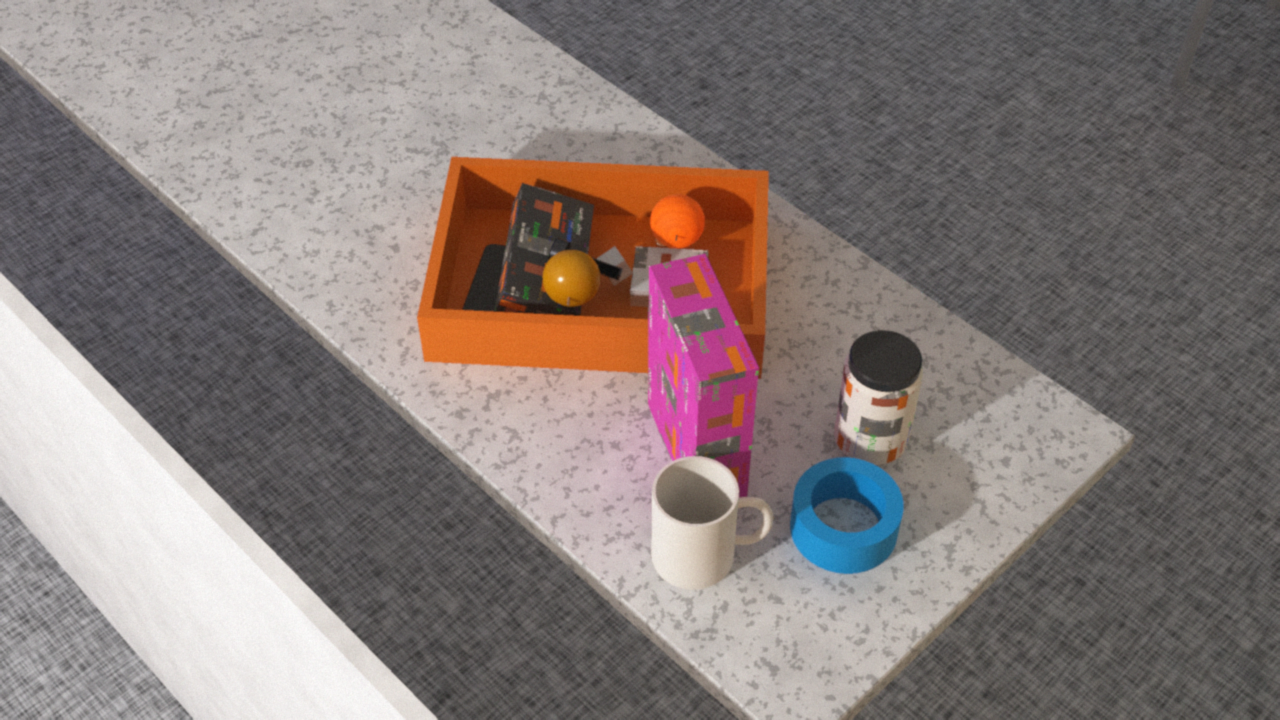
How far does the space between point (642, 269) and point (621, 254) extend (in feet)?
0.21

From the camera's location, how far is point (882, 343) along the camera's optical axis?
5.277 feet

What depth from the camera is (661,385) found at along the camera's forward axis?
1.64 metres

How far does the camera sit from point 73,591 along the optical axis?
2493mm

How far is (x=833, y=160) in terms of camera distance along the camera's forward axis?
3146 mm

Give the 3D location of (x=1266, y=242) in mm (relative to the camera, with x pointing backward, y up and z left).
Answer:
(-2997, 224, -1195)

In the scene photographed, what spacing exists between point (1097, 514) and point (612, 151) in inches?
43.84

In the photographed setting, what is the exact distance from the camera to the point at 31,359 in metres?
1.71

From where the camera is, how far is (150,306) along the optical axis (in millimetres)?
2890

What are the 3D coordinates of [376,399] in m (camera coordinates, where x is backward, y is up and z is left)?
(-2.747, -0.069, 0.461)

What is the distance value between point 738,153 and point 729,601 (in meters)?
1.72

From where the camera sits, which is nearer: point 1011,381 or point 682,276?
point 682,276

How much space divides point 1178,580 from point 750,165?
3.816 ft

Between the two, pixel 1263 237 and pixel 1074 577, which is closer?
pixel 1074 577

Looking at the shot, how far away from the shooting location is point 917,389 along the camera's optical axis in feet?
5.25

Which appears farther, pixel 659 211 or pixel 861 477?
pixel 659 211

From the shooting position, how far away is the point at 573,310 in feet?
5.79
